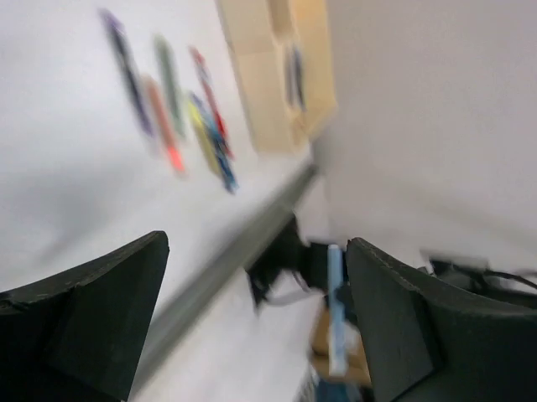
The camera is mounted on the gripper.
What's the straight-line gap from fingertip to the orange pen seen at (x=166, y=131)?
Around 26.9 cm
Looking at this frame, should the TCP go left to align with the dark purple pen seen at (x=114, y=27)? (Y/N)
Y
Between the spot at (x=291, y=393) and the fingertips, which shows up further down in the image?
The spot at (x=291, y=393)
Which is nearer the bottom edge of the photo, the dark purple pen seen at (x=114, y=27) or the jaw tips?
The jaw tips
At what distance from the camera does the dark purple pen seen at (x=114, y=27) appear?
Around 30.7 cm
